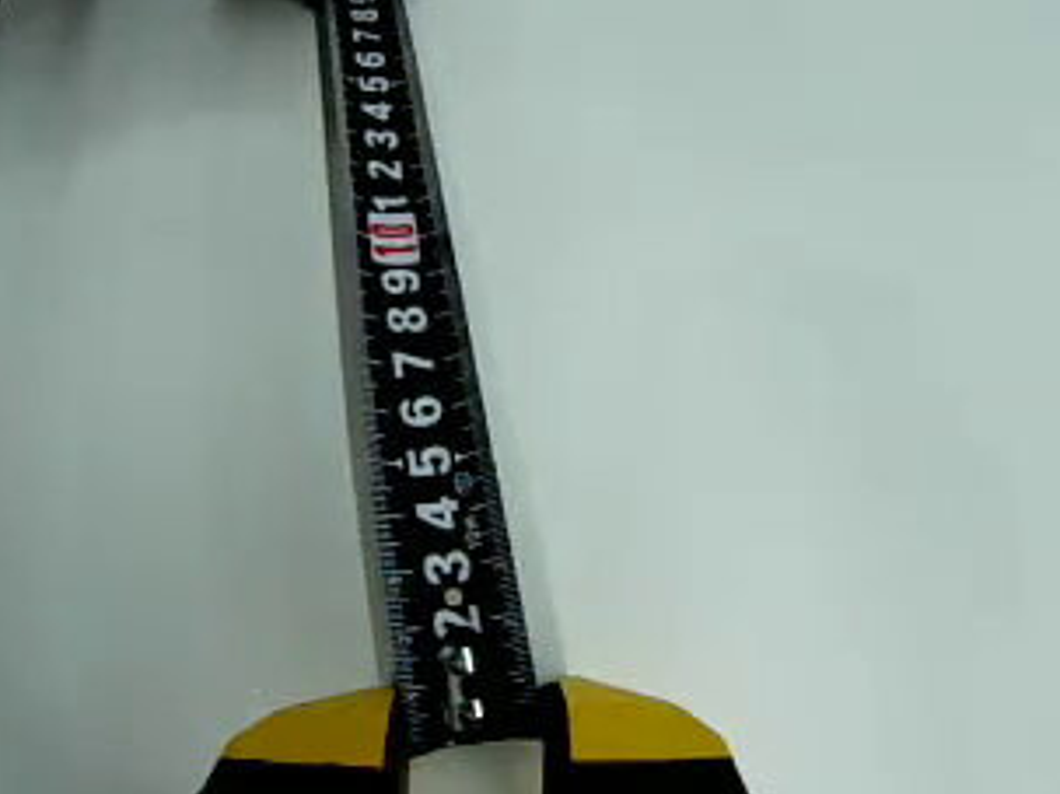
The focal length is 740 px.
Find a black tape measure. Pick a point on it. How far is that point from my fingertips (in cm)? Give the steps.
Where the fingertips would meet: at (498, 656), depth ~ 12.5 cm
Black tape measure: at (435, 515), depth ~ 11.9 cm
Forward = object depth - fingertip depth = 11.9 - 12.5 = -0.6 cm
Right of the fingertips ~ -1.1 cm
Down from the fingertips ~ -2.9 cm
Distance = sqrt(forward**2 + right**2 + down**2) = sqrt((-0.6)**2 + (-1.1)**2 + (-2.9)**2) = 3.2 cm
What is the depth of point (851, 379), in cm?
14.6
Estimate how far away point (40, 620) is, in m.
0.132
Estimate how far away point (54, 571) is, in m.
0.137
